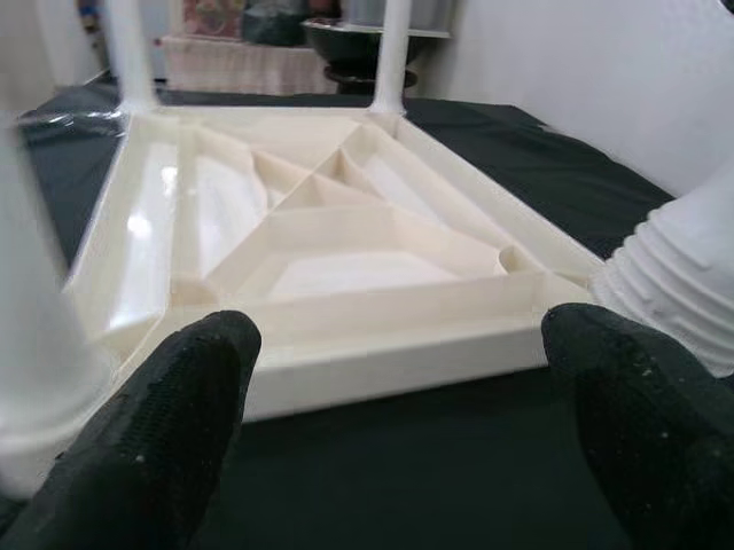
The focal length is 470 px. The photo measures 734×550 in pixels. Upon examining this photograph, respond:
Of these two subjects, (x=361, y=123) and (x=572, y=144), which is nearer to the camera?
(x=361, y=123)

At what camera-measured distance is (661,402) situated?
0.215 ft

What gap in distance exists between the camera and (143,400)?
2.59 inches

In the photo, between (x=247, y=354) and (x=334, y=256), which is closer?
(x=247, y=354)

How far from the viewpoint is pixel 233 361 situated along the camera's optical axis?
8.8 centimetres

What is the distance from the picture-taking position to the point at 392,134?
54.1 centimetres

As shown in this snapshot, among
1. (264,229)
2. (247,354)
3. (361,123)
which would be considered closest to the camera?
(247,354)

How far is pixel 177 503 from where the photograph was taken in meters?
0.07

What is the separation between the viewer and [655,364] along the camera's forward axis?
6.9cm

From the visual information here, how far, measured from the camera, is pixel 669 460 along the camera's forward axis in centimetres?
6.3

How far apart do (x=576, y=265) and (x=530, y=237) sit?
4.1cm

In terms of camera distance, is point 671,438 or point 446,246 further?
point 446,246

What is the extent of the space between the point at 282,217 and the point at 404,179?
0.18 m

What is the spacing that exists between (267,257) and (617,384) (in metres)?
0.26

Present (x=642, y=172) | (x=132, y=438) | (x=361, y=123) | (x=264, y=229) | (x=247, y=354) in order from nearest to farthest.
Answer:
(x=132, y=438) → (x=247, y=354) → (x=264, y=229) → (x=361, y=123) → (x=642, y=172)

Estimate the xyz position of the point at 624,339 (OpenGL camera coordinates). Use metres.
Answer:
(0.041, -0.010, -0.075)

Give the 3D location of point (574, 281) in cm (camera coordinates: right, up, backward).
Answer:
(12.0, -0.4, -27.7)

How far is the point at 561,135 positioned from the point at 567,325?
2.747 ft

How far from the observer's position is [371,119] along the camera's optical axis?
52.6cm

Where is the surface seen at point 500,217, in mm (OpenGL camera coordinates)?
(94, 42, -344)

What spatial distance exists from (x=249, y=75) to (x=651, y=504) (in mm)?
1294

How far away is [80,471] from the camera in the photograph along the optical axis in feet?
0.19

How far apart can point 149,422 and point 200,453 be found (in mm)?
14
